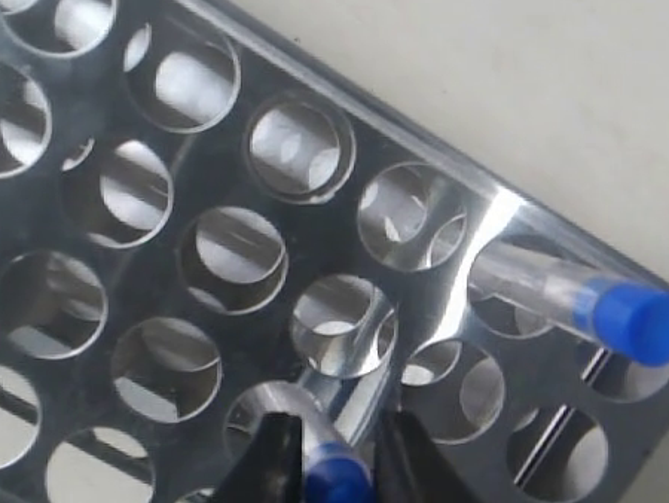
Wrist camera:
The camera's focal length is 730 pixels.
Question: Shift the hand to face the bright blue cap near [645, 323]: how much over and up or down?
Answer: right 5 centimeters; up 2 centimeters

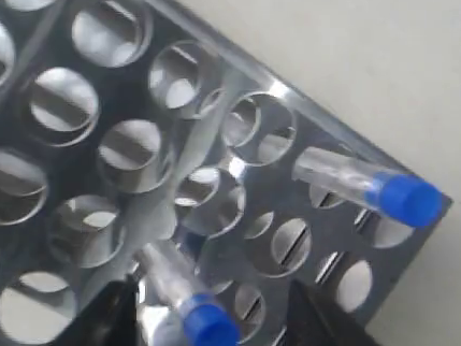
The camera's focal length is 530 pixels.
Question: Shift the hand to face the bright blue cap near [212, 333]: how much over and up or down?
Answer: left 0 centimeters; down 1 centimeter

